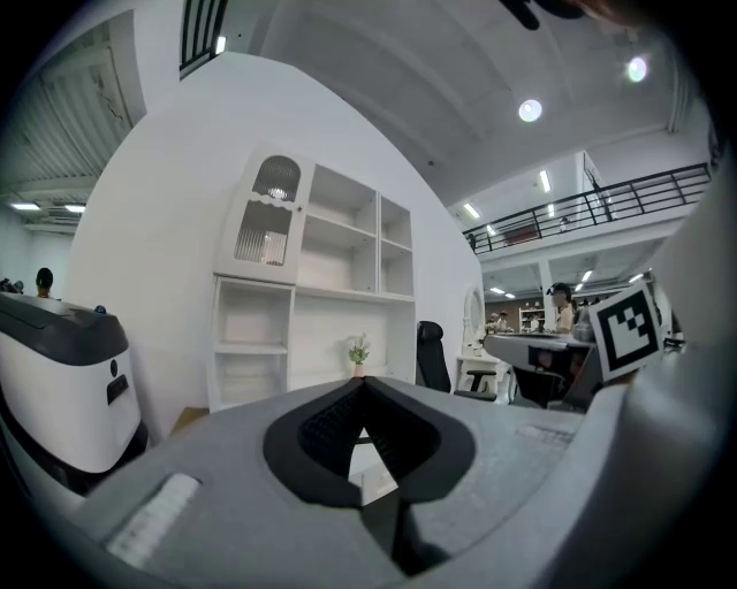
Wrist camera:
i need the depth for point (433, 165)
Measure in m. roughly 4.518 metres
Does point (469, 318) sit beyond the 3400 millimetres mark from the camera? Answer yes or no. no
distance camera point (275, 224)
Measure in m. roughly 0.621 metres
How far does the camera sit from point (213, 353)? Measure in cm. roughly 45.6 centimetres
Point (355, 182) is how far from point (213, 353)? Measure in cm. roughly 104.4 centimetres
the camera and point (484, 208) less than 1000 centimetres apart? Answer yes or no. yes
